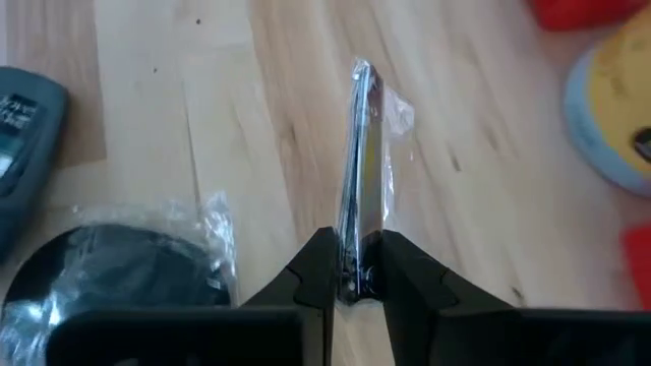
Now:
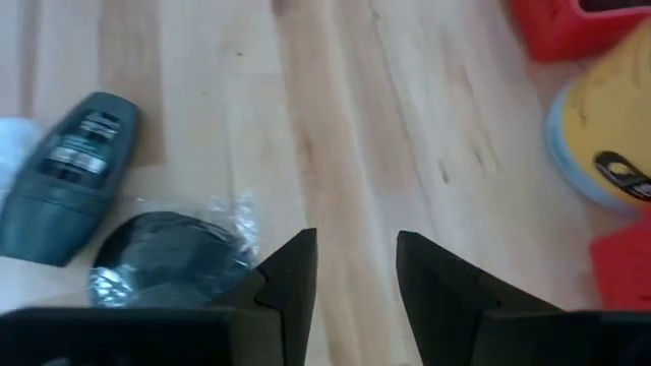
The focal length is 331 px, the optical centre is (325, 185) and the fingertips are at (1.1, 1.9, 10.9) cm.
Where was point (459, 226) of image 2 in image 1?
[475, 220]
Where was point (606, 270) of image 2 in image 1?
[641, 267]
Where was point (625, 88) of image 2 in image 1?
out of view
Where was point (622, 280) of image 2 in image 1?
out of view
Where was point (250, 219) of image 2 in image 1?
[222, 227]
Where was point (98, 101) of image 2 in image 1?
[4, 79]
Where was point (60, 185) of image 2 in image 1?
out of view
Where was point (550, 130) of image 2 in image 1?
[571, 108]
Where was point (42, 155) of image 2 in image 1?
out of view
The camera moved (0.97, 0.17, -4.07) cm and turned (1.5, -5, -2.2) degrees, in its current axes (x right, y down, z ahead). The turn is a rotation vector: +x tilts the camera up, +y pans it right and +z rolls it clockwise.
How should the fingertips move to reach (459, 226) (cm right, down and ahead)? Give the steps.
Same point in image 1: (475, 220)
Lens distortion: small
Corrected for the turn = (475, 220) rotated by (-1.5, 5, 2.2) degrees = (510, 237)
Parallax in x = 510 - 459 = 51 px
Pixels from centre = 510 - 325 = 185 px
Depth = (focal length * move right - pixels from centre * move ahead) / parallax = (331 * 0.97 - 185 * (-4.07)) / 51 = (321.07 - (-752.95)) / 51 = 1074.02 / 51 = 21.1 cm
Right of the camera = (x - centre x) * depth / focal length = (459 - 325) * 21.1 / 331 = 8.5 cm
Down from the camera = (y - centre y) * depth / focal length = (226 - 185) * 21.1 / 331 = 2.6 cm
From the fingertips = (right, down, depth) - fingertips = (8.5, 2.6, 21.1) - (1.1, 1.9, 10.9) = (7.4, 0.7, 10.2) cm
Between the fingers? no
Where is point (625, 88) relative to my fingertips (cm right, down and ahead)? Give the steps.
Same point in image 1: out of view, so can't triangulate
Depth by eye: about 16.2 cm
Right of the camera = (x - centre x) * depth / focal length = (625 - 325) * 16.2 / 331 = 14.7 cm
Down from the camera = (y - centre y) * depth / focal length = (88 - 185) * 16.2 / 331 = -4.7 cm
From the fingertips = (right, down, depth) - fingertips = (14.7, -4.7, 16.2) - (1.1, 1.9, 10.9) = (13.6, -6.6, 5.3) cm
Between the fingers? no
